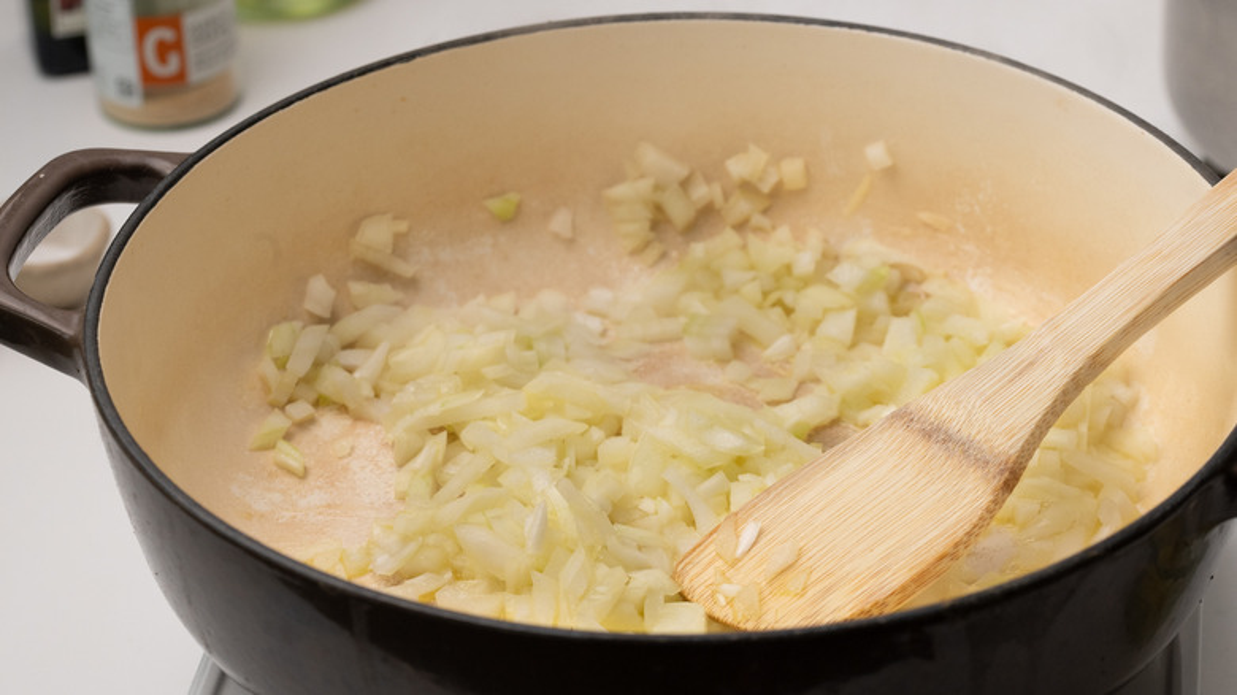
I need the length of the pot rim at (535, 630).
Answer:
28.0 centimetres
